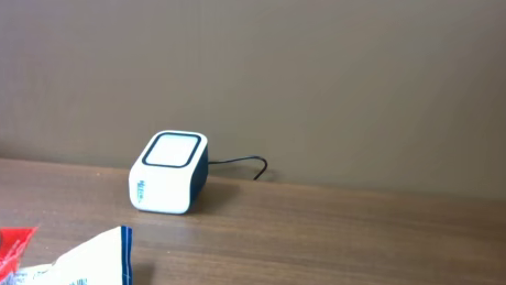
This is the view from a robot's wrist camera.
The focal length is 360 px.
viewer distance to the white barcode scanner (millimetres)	502
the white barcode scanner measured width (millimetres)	107
